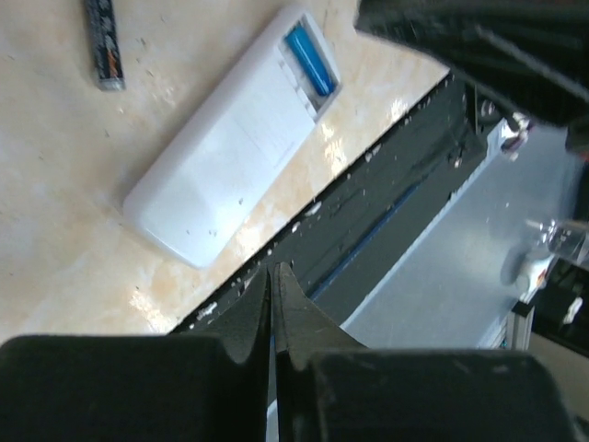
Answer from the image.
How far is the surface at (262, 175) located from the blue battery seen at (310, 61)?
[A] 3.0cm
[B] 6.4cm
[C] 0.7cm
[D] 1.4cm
B
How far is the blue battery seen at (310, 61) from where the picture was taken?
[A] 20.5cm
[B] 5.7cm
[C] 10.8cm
A
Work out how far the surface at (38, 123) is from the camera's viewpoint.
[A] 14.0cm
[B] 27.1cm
A
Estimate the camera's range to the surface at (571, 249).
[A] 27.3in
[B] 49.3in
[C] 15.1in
A
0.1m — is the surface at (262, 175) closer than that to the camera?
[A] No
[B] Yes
A
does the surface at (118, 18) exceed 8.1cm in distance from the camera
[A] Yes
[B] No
A
